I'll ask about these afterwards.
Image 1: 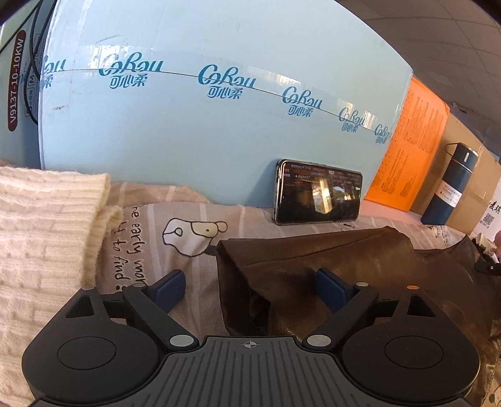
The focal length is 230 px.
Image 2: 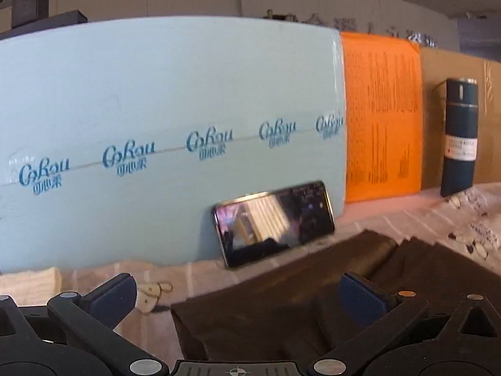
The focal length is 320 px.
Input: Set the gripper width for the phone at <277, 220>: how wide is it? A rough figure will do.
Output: 71 mm
